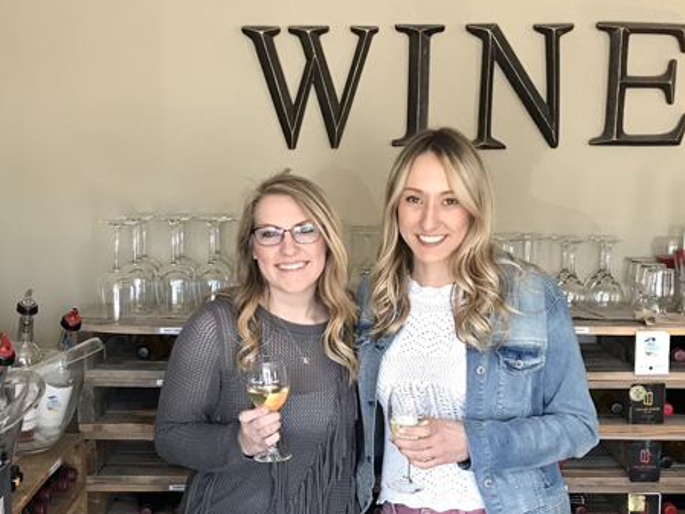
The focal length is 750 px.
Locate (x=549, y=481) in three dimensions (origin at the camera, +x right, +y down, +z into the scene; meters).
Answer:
(0.47, 0.51, 1.68)

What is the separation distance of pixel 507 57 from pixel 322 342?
130cm

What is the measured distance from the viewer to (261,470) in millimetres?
1669

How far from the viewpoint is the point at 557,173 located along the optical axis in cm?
257

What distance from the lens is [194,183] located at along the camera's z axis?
2.61 meters

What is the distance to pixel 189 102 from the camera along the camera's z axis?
2.58 metres

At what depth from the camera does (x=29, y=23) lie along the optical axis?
2.57 m

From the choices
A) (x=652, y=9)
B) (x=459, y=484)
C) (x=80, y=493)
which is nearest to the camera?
(x=459, y=484)

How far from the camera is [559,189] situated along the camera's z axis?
2.58m

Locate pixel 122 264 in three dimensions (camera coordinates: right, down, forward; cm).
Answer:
(-75, 3, 257)

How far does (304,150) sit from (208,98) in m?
0.37

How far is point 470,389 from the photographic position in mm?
1620

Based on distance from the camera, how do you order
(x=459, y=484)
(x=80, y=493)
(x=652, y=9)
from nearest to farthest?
(x=459, y=484) → (x=80, y=493) → (x=652, y=9)

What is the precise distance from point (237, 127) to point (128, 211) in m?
0.48

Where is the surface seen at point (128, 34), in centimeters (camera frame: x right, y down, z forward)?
(-72, -75, 256)

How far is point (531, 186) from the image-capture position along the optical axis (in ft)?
8.44

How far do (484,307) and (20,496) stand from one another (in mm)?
1138

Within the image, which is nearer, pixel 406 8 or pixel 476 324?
pixel 476 324

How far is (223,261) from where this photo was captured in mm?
2355

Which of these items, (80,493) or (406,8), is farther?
(406,8)

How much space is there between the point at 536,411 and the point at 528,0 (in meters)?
1.49

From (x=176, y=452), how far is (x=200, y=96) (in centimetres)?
135

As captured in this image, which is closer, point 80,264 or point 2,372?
point 2,372
